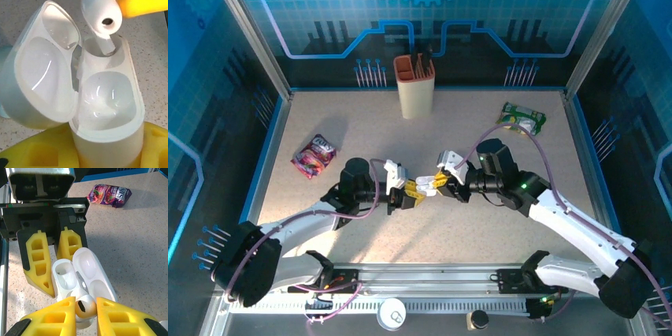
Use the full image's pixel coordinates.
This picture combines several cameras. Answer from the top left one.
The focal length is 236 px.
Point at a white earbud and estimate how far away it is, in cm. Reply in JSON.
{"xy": [101, 11], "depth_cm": 7.6}
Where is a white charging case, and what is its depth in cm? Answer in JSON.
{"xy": [109, 113], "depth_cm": 6.6}
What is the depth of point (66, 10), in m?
0.54
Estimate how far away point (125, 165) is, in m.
0.06
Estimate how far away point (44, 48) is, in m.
0.07
